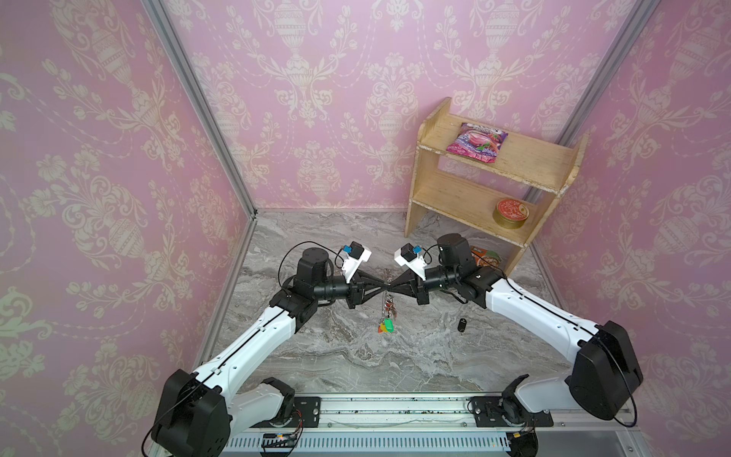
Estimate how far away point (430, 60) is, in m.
0.823
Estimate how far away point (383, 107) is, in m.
0.924
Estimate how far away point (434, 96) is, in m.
0.891
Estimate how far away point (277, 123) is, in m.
0.972
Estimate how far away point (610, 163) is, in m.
0.822
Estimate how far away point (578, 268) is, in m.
0.950
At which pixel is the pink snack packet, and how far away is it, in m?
(482, 143), 0.758 m
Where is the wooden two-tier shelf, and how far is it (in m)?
(552, 163), 0.750 m
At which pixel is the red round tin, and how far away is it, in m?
(508, 213), 0.876 m
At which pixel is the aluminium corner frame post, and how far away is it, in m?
(199, 92), 0.866 m
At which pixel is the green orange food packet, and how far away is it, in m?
(486, 257), 1.054 m
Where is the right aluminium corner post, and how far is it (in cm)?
(573, 126), 93.4 cm
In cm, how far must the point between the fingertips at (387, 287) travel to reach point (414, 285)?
7.9
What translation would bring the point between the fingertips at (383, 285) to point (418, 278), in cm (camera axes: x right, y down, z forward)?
8.1, -2.5, -5.1
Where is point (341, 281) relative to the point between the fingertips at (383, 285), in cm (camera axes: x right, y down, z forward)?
-10.3, -1.8, -6.0
